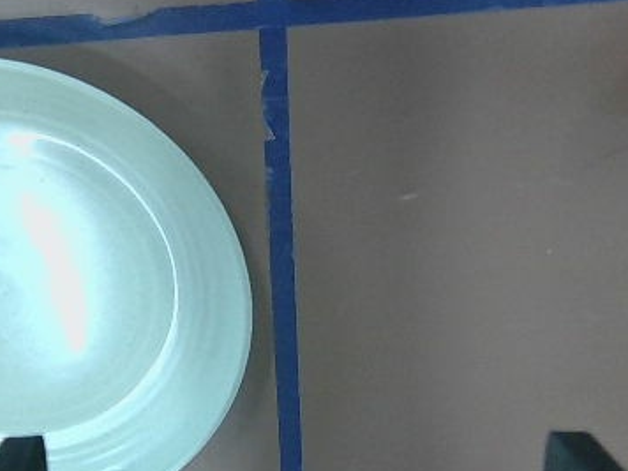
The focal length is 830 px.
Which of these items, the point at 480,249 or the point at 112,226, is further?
the point at 480,249

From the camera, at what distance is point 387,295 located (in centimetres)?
34.0

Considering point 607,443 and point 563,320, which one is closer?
point 563,320

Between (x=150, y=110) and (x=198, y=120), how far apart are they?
18mm

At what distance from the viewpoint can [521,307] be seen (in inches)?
13.73

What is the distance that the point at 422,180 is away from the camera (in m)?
0.322

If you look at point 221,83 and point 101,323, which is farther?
point 101,323

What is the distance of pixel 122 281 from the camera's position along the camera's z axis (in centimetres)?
31.9

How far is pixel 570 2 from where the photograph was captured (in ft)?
0.994

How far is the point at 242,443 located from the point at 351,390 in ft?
0.177

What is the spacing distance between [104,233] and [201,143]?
0.168ft

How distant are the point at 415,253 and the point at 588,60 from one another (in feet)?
0.310

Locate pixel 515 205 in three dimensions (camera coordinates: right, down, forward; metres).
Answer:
(0.078, -0.012, 0.331)

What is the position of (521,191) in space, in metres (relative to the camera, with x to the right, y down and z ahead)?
(0.080, -0.017, 0.329)

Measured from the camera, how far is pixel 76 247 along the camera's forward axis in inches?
12.31

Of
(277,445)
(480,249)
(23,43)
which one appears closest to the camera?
(23,43)

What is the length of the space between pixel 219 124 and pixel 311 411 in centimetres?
13.4

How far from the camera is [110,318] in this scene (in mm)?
325

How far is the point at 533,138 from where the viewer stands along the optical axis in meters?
0.321

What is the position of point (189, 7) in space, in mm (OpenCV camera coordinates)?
(-44, -80, 289)

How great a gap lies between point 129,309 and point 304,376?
3.17 inches

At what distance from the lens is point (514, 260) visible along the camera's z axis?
13.38 inches

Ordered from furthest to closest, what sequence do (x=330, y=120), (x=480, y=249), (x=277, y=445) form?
(x=277, y=445) > (x=480, y=249) > (x=330, y=120)
